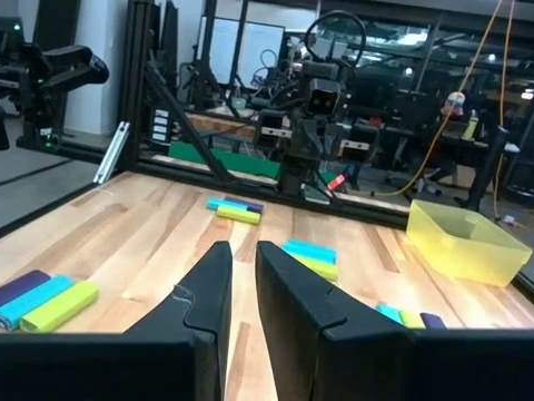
- If the purple block at pixel x=426, y=316 were moved to the opposite side of the gripper, would it then be to the right of the gripper from the camera's view?
1) no
2) yes
- 1
- In the camera image, which way should you move to go from the yellow-green block at pixel x=63, y=306 toward the purple block at pixel x=426, y=316, left or right?
1) left
2) right
- 2
